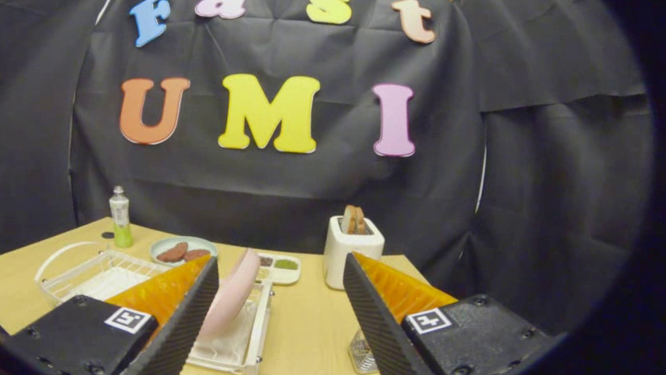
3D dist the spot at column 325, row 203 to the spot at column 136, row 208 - 706 millimeters
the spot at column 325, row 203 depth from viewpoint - 849 millimeters
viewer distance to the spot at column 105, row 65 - 571 millimeters
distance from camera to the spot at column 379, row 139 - 852 millimeters
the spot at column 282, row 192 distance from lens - 819 millimeters
